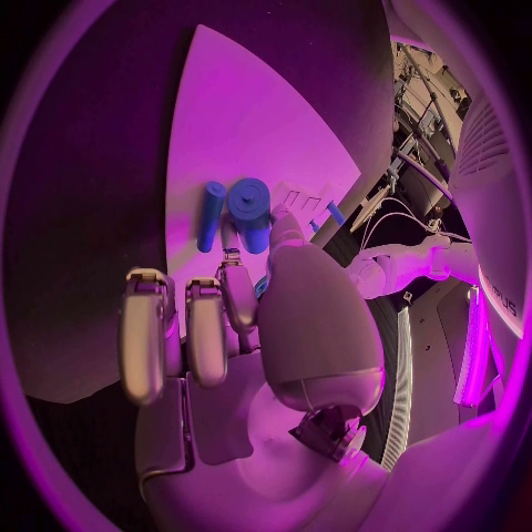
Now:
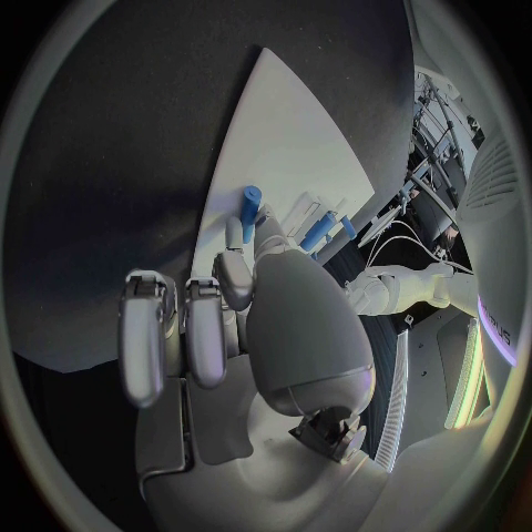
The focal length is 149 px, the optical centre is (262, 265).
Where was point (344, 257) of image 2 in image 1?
[337, 244]
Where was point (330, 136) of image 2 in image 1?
[301, 114]
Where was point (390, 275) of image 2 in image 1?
[386, 255]
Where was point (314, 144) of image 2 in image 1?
[282, 125]
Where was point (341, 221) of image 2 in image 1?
[328, 207]
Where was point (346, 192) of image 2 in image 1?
[329, 175]
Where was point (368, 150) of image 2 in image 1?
[348, 126]
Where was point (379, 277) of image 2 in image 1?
[374, 259]
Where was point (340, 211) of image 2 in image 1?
[324, 197]
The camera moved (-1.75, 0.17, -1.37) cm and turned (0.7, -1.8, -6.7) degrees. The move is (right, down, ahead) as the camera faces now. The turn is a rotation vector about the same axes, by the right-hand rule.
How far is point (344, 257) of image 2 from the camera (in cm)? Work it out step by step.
In image 1: (337, 244)
Lens distortion: too large to triangulate
Estimated depth ≈ 171.5 cm
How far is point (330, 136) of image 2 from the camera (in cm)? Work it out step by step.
In image 1: (301, 114)
Lens distortion: too large to triangulate
Estimated depth ≈ 11.3 cm
